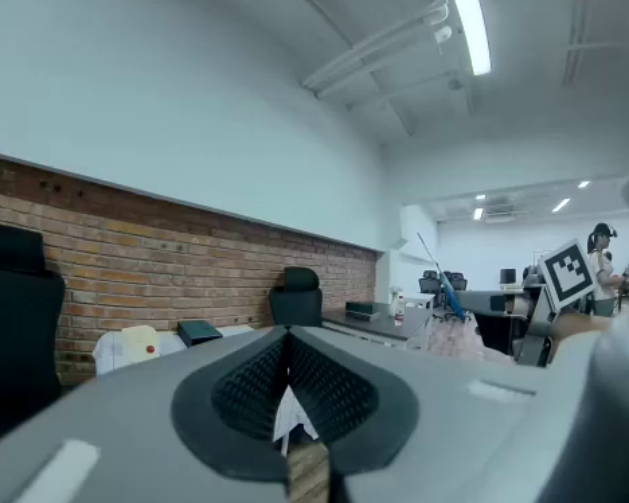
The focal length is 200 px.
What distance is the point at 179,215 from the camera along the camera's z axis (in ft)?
2.947

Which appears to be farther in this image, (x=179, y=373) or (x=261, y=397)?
(x=261, y=397)

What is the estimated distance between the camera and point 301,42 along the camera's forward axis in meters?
1.256

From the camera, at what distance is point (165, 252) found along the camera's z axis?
0.853 meters

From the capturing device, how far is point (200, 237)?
0.998 meters

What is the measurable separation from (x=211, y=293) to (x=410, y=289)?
13.781 feet

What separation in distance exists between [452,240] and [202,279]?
7.541 meters

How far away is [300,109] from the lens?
1432mm

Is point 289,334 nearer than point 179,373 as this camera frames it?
No

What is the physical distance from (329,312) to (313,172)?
4.014ft

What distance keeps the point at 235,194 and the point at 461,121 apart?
3170 mm

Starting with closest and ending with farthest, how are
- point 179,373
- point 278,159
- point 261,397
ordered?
point 179,373 → point 261,397 → point 278,159

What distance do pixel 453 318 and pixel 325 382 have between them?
19.938ft

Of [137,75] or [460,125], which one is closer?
[137,75]

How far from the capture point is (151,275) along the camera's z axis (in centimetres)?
79.8

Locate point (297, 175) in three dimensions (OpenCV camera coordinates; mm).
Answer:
(-115, -553, 1406)

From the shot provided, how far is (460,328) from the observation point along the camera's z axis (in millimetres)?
3844

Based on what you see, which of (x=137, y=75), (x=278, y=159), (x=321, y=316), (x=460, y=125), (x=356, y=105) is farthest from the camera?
(x=460, y=125)

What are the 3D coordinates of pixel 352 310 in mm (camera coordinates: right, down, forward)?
(333, 506, 1753)

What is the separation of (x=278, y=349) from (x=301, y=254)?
1.537 metres

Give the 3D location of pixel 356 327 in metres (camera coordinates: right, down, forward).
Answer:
(0.317, 0.562, 1.484)

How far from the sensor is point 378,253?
2820mm

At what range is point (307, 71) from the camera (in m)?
1.515
